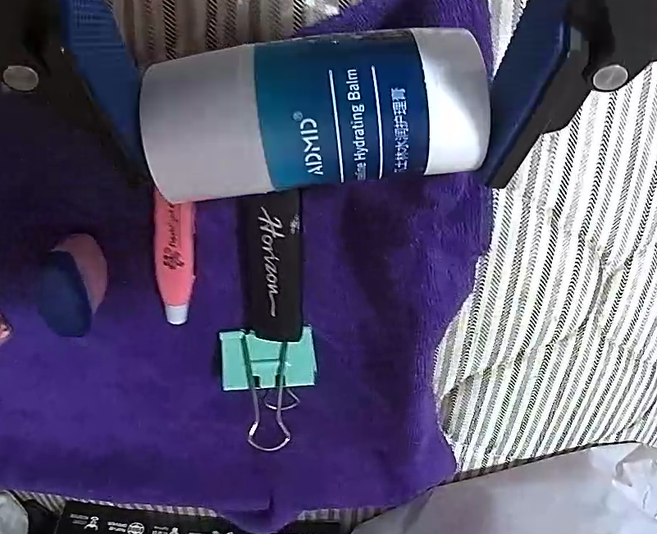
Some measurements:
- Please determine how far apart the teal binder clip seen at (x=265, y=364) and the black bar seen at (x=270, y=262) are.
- around 5 centimetres
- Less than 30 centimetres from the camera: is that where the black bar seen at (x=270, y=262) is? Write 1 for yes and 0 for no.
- 1
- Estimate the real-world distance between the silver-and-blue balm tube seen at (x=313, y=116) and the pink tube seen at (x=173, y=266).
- around 12 centimetres
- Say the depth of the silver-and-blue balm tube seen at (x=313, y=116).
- around 10 centimetres
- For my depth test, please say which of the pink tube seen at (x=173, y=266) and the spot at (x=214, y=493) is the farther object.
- the spot at (x=214, y=493)
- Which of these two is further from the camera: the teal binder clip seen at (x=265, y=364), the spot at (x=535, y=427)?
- the spot at (x=535, y=427)
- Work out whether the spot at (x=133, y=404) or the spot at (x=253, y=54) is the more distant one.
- the spot at (x=133, y=404)
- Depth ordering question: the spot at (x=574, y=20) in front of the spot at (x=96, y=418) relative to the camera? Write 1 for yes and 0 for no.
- 1
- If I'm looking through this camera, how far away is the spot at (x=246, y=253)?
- around 20 centimetres
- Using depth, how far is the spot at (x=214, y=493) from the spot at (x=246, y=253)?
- around 14 centimetres
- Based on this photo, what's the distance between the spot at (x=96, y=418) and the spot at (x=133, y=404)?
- around 3 centimetres
